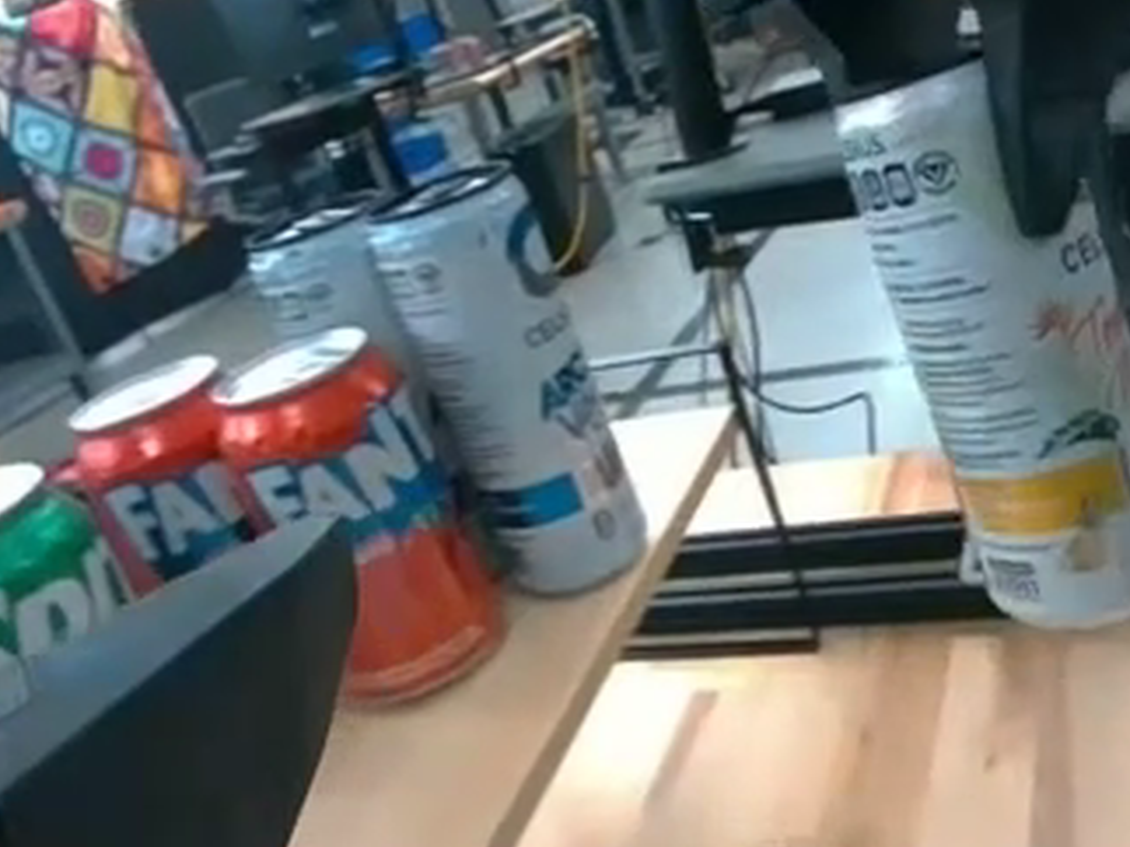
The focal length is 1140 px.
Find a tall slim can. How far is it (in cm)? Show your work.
Pixel: (1016, 330)
Endpoints: (936, 75), (1096, 623)
Size in the image = sqrt((1096 - 936)^2 + (623 - 75)^2) = 571 px
Actual size: about 15.1 cm
Depth = focal length * actual size / size in the image = 1140 * 15.1 / 571 = 30.1 cm
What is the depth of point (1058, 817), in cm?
44.6
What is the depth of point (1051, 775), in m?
0.467
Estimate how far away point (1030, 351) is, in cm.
28.6
